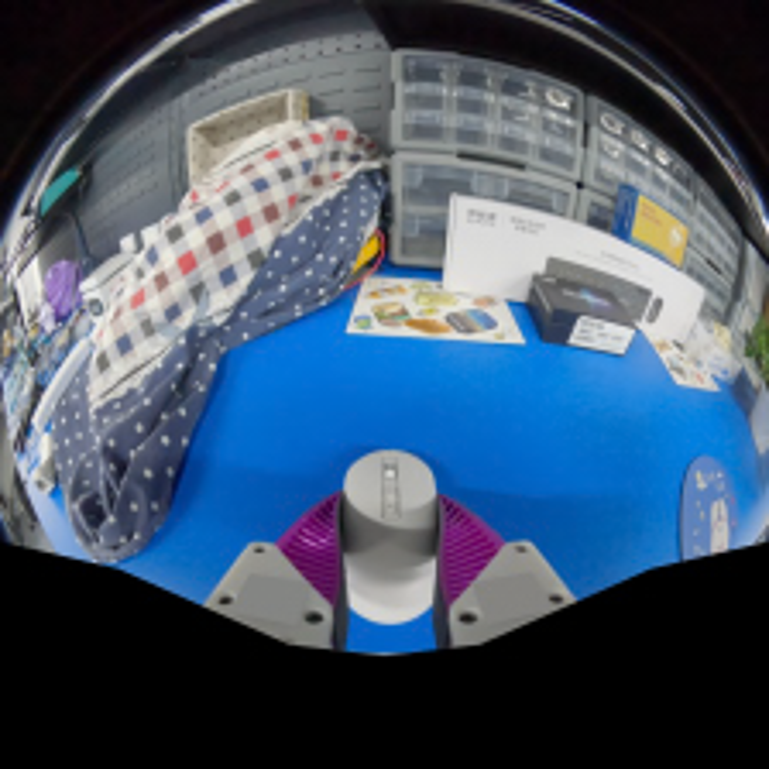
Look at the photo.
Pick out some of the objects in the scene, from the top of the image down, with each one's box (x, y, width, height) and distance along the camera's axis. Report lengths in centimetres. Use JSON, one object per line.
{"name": "checkered cloth", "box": [89, 117, 289, 292], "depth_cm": 24.6}
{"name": "clear plastic drawer cabinet", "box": [391, 151, 186, 117], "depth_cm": 35.7}
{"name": "clear plastic drawer cabinet", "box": [577, 189, 38, 44], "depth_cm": 31.3}
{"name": "white long box", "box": [443, 196, 261, 147], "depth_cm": 34.6}
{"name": "black small box", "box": [529, 275, 106, 79], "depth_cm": 29.6}
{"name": "sticker sheet", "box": [347, 278, 178, 65], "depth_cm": 37.5}
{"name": "purple object", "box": [278, 491, 65, 113], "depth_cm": 10.2}
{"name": "purple object", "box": [436, 494, 69, 114], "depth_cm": 10.4}

